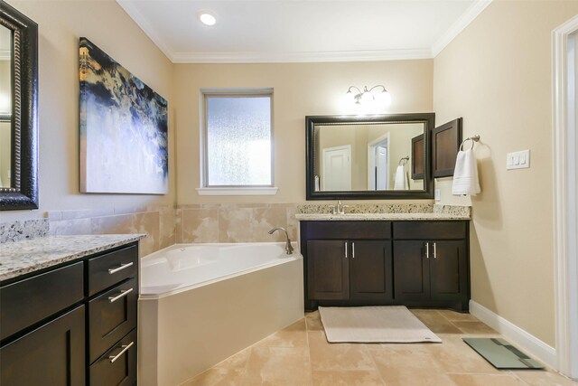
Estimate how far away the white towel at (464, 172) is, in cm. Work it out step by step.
Opposite edges: (467, 149), (467, 195)
Actual span ≈ 37.1 cm
Span in pixels = 195 - 149 = 46 px
Focal length ≈ 250 px
Depth = focal length · actual span / span in pixels = 250 · 37.1 / 46 = 201.6 cm
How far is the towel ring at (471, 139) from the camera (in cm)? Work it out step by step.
Opposite edges: (459, 147), (480, 136)
Actual span ≈ 20.0 cm
Span in pixels = √((480 - 459)² + (147 - 136)²) = 24 px
Depth = focal length · actual span / span in pixels = 250 · 20.0 / 24 = 208.3 cm
